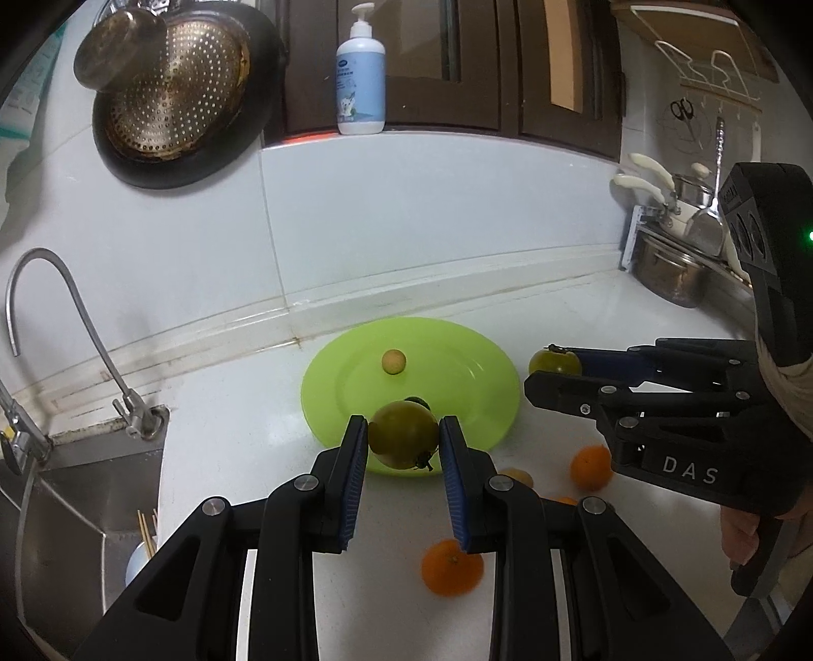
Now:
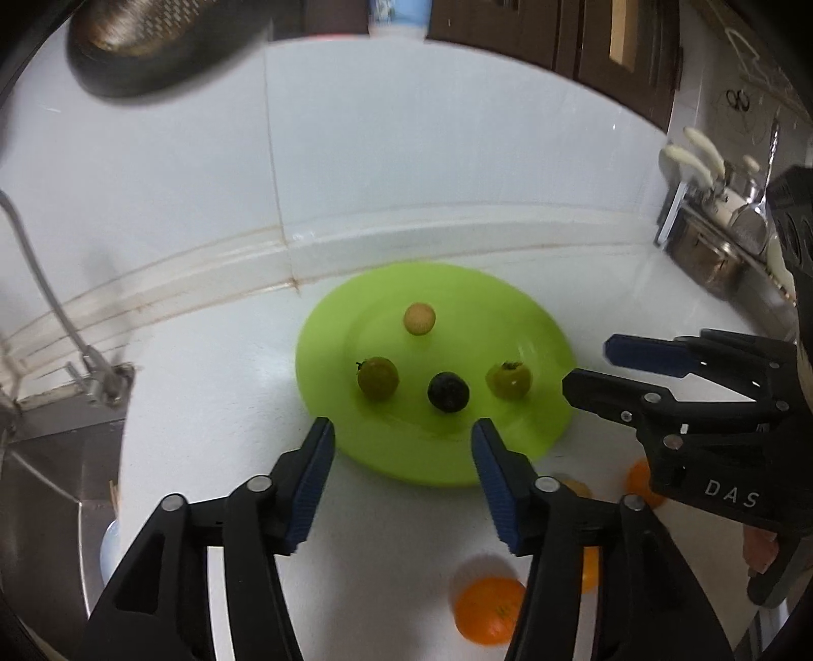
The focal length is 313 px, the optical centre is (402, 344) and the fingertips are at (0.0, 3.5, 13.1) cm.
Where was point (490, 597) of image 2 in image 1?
[444, 552]
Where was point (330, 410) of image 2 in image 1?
[332, 434]
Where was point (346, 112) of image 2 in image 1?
[326, 201]
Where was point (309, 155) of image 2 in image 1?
[301, 238]
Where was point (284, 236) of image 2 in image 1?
[286, 303]
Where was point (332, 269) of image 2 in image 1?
[325, 328]
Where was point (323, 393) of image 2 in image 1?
[324, 422]
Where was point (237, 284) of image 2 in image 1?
[251, 343]
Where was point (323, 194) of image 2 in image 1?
[314, 269]
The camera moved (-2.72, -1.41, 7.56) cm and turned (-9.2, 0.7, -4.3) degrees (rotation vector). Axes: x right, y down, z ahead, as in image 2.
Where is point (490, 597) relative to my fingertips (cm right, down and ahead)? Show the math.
In image 1: (444, 552)
Lens distortion: too large to triangulate
Depth by eye ≈ 10.9 cm
Right of the camera ≈ 4.2 cm
Down from the camera ≈ 12.1 cm
Offset = (right, down, depth) - fingertips = (4.2, 12.1, 10.9) - (0.0, 3.5, 13.1) = (4.2, 8.6, -2.2) cm
Is that point where the fingertips would close? no
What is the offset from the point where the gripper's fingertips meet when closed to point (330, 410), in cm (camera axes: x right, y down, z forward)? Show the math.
In image 1: (332, 434)
Lens distortion: too large to triangulate
Depth by eye ≈ 19.5 cm
Right of the camera ≈ -4.6 cm
Down from the camera ≈ 4.3 cm
Offset = (right, down, depth) - fingertips = (-4.6, 4.3, 19.5) - (0.0, 3.5, 13.1) = (-4.6, 0.8, 6.4) cm
Is that point where the fingertips would close? no
